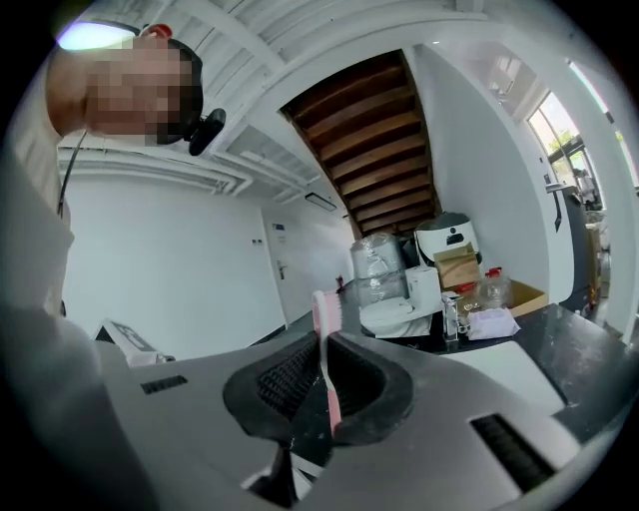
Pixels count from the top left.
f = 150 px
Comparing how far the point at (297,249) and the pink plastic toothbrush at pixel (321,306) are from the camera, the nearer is the pink plastic toothbrush at pixel (321,306).
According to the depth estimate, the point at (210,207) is 175 cm from the camera.
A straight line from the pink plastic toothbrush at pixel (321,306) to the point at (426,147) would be 214 cm long.
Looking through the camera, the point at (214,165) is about 141 cm away.
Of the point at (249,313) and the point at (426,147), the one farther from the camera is the point at (249,313).
